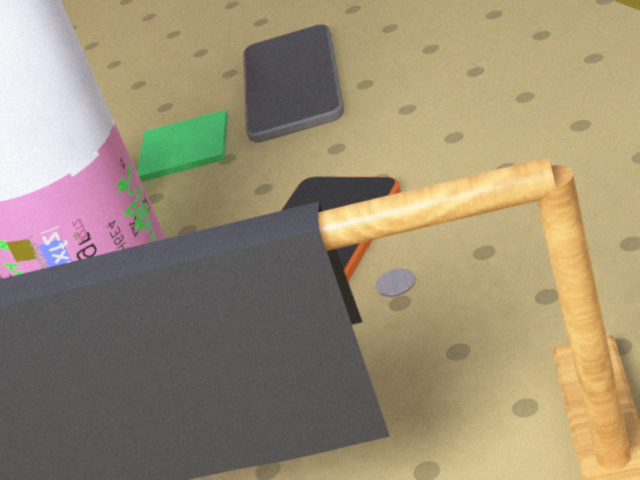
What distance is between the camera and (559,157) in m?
0.758

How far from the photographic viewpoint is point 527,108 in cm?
81.3

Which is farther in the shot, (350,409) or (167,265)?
(350,409)

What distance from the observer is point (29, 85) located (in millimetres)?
556

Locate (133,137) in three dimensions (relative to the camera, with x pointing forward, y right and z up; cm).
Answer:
(93.6, -13.8, 7.6)

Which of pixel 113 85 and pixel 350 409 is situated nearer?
pixel 350 409

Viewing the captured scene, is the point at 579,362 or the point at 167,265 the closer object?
the point at 167,265

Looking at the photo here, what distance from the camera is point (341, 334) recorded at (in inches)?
19.25

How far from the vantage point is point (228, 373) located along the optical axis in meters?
0.499

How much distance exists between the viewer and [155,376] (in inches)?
19.73

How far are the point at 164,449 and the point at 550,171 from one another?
19.6 cm

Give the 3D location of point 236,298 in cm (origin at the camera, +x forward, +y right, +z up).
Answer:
(48.0, -3.2, -2.2)

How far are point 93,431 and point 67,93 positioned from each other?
15.7 cm

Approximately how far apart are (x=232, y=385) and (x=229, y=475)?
0.131 metres

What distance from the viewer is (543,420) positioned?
58.9 cm

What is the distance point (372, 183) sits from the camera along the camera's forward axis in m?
0.778

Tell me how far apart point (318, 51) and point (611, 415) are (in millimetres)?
490
